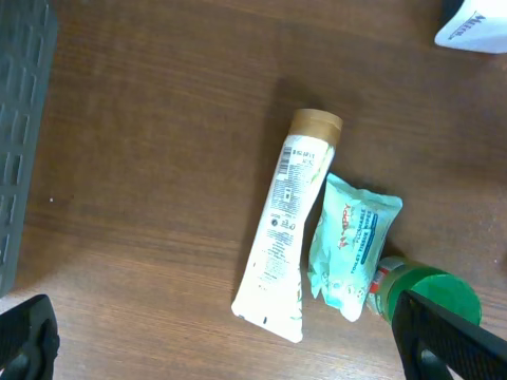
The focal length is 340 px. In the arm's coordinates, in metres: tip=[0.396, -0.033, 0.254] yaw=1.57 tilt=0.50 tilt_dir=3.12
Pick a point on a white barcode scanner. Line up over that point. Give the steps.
White barcode scanner: at (490, 25)
Spot straight below the gripper: (222, 233)
Offset right in the image ≈ 0.250 m
Offset up in the image ≈ 0.202 m
Image right, in the arm's axes = (cos(yaw), sin(yaw)) = (cos(1.57), sin(1.57)) = (0.001, 1.000)
Image up, in the arm's axes = (-sin(yaw), cos(yaw)) = (-1.000, 0.001)
Move = offset right × image right + offset up × image up = 0.250 × (0.001, 1.000) + 0.202 × (-1.000, 0.001) = (-0.202, 0.250) m
Target = tip + move = (0.396, -0.033) + (-0.202, 0.250) = (0.194, 0.217) m
Distance to move = √((-0.202)² + 0.250²) = 0.321 m
Already lined up (within 0.02 m)? 0.321 ≥ 0.02, so no
